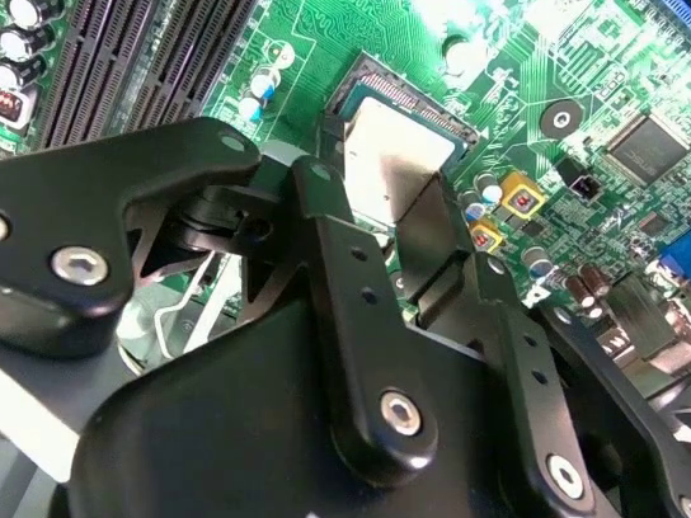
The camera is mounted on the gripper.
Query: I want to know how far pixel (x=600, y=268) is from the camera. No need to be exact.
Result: 18 centimetres
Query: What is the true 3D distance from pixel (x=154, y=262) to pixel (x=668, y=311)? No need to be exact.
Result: 17 centimetres
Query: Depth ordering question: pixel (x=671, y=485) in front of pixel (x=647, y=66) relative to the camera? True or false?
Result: true
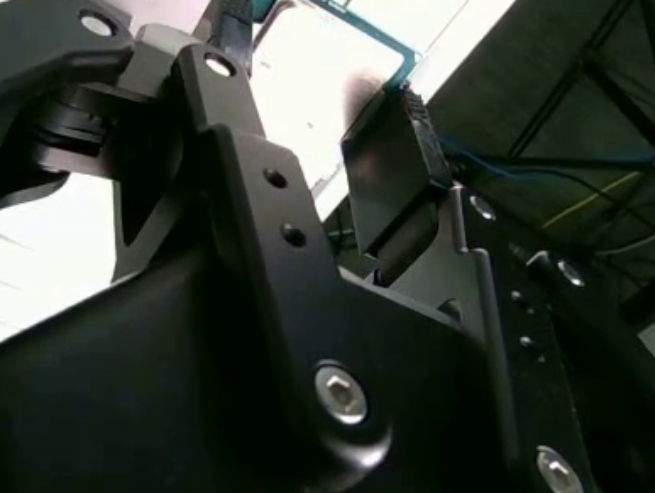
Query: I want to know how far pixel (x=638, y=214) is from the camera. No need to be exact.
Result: 159 centimetres
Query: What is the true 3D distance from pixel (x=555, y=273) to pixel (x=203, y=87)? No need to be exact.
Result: 7 centimetres
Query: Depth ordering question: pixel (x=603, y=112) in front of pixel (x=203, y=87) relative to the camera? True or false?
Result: false
